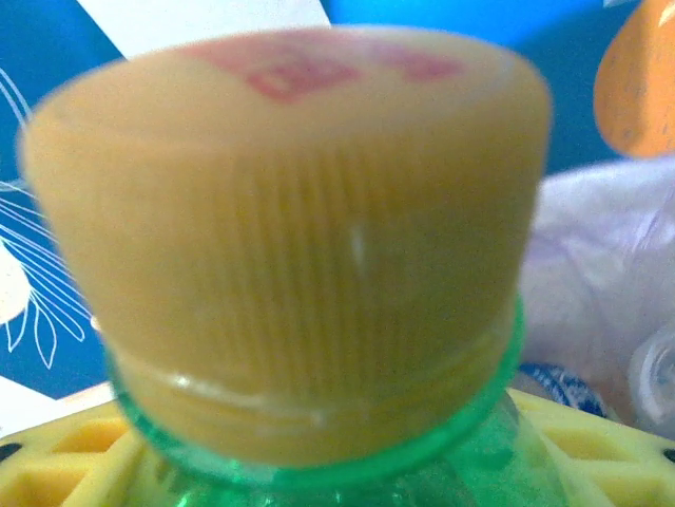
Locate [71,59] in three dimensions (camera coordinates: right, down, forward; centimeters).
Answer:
(-16.4, -12.0, 25.5)

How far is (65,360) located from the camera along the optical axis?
1.602 feet

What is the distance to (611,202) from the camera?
0.18m

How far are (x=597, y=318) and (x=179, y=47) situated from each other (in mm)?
298

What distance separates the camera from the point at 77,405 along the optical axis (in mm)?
564

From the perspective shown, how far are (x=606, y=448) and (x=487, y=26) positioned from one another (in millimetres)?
260

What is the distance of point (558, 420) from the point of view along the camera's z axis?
0.07 m

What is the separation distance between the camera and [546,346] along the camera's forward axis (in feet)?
0.88

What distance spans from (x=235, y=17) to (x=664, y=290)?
27.9cm

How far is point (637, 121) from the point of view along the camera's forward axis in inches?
12.13

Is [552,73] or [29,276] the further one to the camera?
[29,276]

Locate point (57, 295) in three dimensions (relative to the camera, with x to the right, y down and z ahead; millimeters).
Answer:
(-276, 41, 407)

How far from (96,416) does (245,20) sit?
241mm

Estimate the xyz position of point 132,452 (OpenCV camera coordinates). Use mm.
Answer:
(-31, 30, 62)

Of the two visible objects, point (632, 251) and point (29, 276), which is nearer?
point (632, 251)

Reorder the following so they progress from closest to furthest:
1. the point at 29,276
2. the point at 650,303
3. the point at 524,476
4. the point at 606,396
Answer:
1. the point at 524,476
2. the point at 650,303
3. the point at 606,396
4. the point at 29,276

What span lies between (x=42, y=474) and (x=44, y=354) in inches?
20.45

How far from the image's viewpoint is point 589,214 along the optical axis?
0.19 metres

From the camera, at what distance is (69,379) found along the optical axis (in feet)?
1.70

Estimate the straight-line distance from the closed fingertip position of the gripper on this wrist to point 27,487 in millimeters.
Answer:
57

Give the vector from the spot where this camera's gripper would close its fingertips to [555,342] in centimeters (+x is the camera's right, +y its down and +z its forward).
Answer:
(14.1, 2.4, 17.2)

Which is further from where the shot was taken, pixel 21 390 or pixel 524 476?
pixel 21 390

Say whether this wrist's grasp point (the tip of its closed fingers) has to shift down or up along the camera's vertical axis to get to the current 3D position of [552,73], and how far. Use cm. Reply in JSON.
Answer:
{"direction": "up", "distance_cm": 15.5}

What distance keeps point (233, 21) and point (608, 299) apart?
0.27 metres

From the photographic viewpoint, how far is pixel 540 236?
0.678 feet

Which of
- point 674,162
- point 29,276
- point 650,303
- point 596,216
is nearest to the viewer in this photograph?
point 674,162

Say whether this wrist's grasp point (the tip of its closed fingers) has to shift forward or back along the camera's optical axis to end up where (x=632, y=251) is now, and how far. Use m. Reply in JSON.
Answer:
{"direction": "forward", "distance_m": 0.103}
